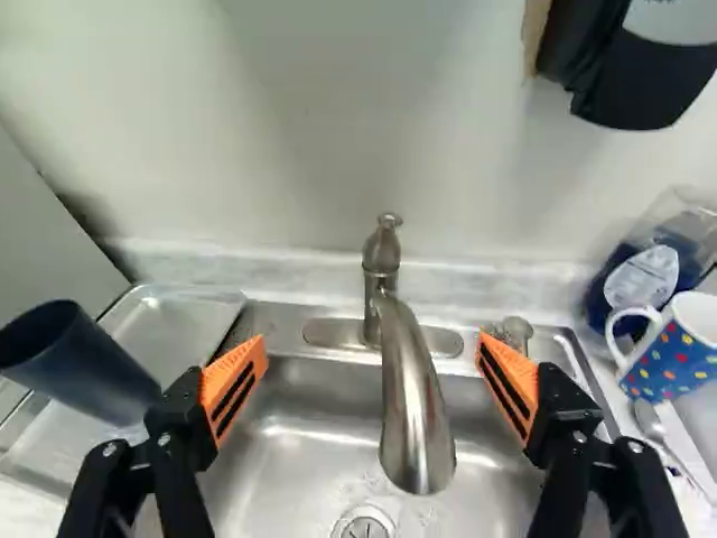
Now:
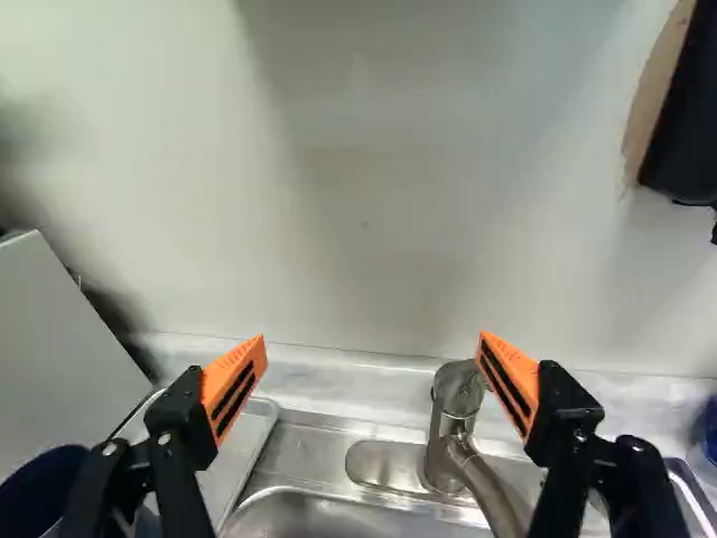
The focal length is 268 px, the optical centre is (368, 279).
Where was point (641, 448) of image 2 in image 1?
on the gripper
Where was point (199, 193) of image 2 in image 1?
[146, 81]
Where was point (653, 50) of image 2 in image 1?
out of view
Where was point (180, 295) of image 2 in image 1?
[143, 195]
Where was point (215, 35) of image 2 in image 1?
out of view
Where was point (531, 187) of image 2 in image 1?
[447, 74]
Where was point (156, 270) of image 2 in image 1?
[115, 169]
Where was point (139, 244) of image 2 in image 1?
[95, 141]
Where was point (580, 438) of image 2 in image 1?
on the gripper
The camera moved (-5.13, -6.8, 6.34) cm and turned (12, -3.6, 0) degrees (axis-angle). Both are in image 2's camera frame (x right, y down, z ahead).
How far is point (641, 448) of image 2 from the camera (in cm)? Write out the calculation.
In image 1: it moves with the camera, so can't triangulate
Estimated depth ≈ 9.5 cm
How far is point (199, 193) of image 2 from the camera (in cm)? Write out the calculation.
In image 1: (146, 81)
Lens distortion: too large to triangulate
Estimated depth ≈ 31.5 cm
